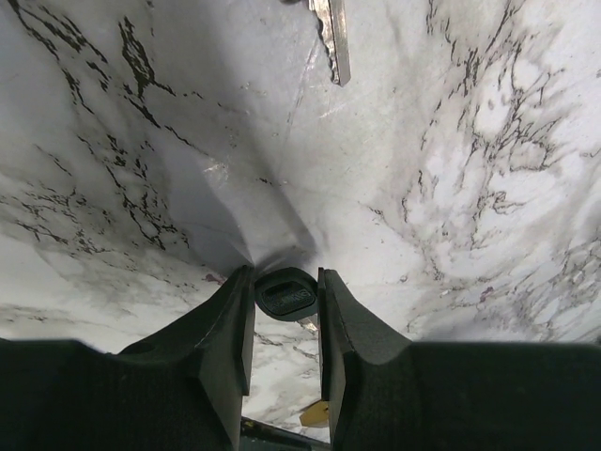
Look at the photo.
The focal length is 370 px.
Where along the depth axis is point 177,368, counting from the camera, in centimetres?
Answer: 5.1
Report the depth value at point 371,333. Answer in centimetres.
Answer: 8.1
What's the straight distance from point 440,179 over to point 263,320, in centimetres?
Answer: 10.6
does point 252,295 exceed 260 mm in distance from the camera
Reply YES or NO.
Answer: NO
